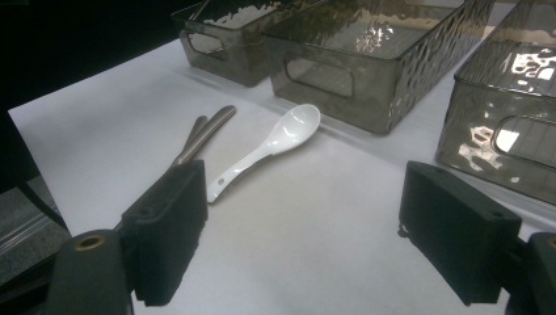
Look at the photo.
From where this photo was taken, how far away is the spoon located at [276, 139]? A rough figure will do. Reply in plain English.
About 28 centimeters.
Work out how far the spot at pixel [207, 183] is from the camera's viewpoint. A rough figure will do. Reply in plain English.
26 centimeters or so.
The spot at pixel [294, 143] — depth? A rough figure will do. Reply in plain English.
Estimated at 27 centimeters.
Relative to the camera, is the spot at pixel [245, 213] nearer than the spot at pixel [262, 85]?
yes
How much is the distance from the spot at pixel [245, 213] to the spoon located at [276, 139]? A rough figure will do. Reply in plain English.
Around 8 centimeters.
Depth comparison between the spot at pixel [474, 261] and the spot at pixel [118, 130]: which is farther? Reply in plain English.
That would be the spot at pixel [118, 130].
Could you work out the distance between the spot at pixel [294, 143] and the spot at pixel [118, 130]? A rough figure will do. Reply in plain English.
Roughly 22 centimeters in a straight line.
